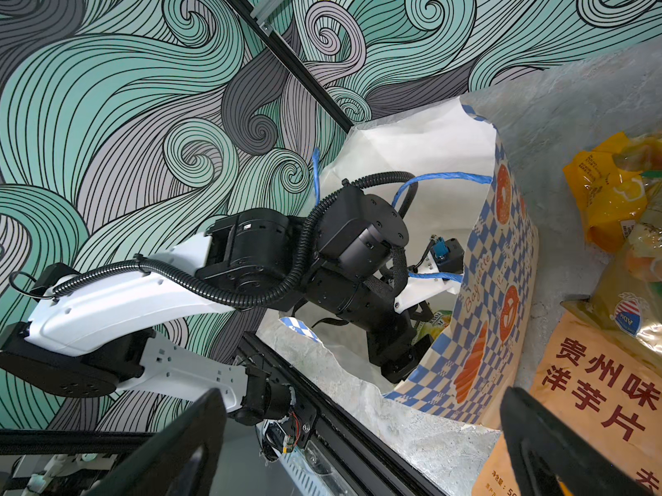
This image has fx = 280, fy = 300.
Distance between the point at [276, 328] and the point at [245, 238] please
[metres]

0.579m.

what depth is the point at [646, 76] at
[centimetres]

37.2cm.

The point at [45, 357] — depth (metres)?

0.295m.

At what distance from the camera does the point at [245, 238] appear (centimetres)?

24.8cm.

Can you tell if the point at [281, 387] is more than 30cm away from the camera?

Yes.

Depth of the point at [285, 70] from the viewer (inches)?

33.9in.

